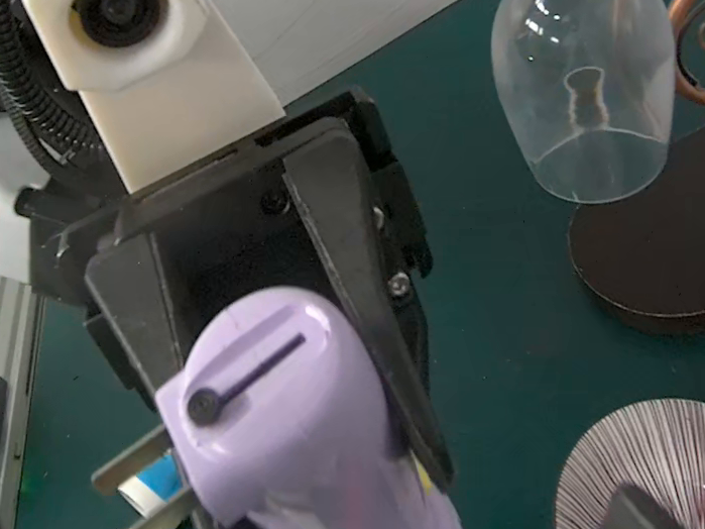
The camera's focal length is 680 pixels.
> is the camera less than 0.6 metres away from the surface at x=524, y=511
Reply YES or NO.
YES.
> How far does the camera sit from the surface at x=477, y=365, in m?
0.489 metres.
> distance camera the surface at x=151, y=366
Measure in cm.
15.7 centimetres.
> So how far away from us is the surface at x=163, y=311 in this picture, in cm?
16.5 centimetres.
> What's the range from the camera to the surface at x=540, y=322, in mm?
490 millimetres.
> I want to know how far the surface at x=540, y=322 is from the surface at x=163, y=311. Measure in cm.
36.8 centimetres.
